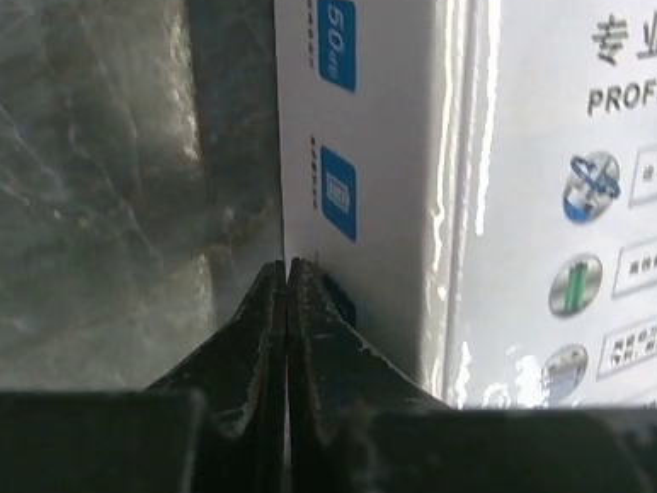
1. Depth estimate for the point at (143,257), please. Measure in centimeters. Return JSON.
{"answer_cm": 15.0}
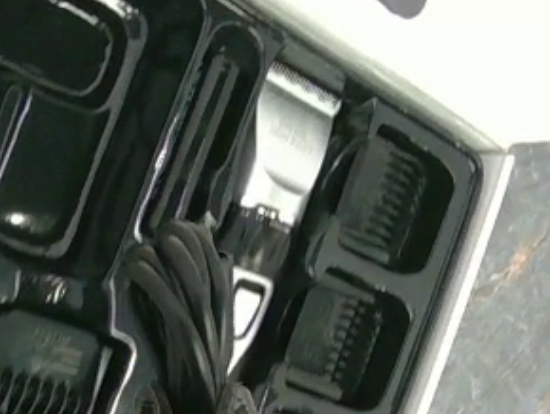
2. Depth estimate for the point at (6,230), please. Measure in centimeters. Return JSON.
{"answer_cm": 25.0}
